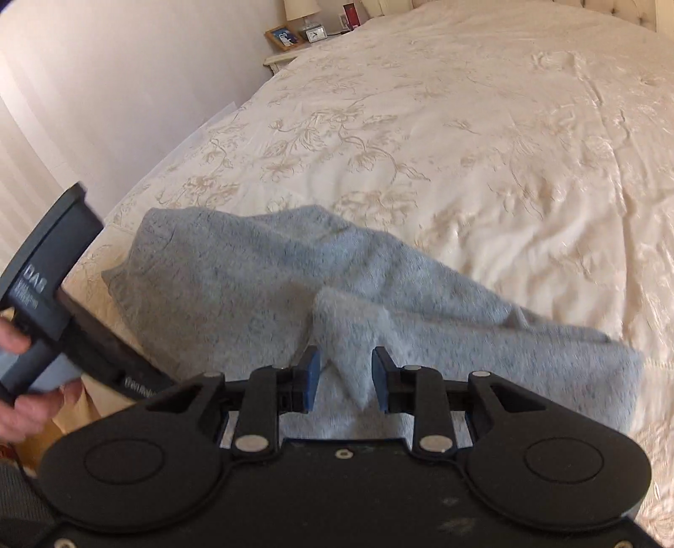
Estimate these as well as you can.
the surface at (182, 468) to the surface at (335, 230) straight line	28.4 cm.
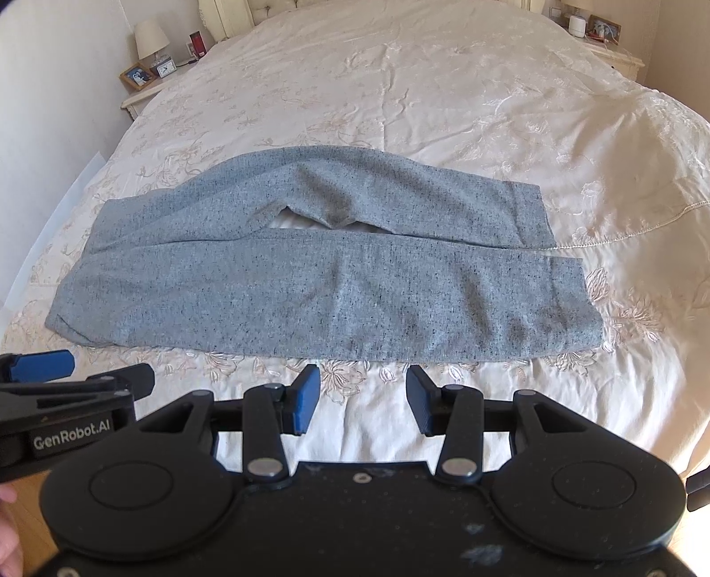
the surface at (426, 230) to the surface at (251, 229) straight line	23.1 cm.
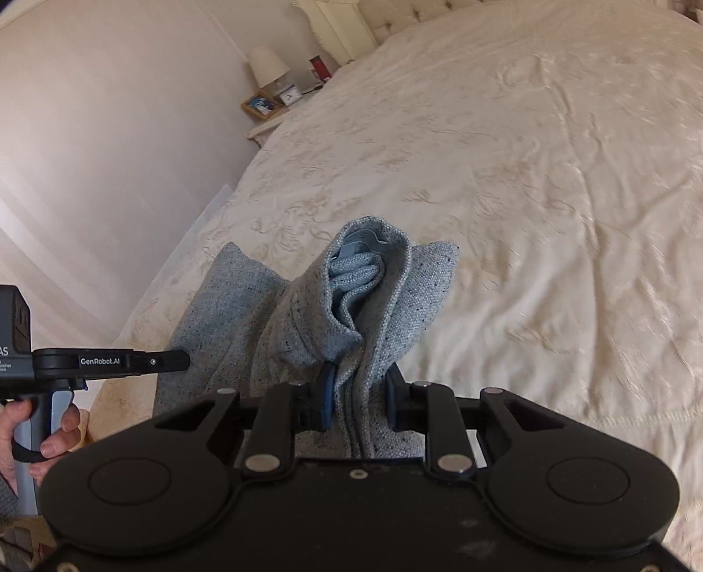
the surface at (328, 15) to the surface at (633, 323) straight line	176.0 cm.
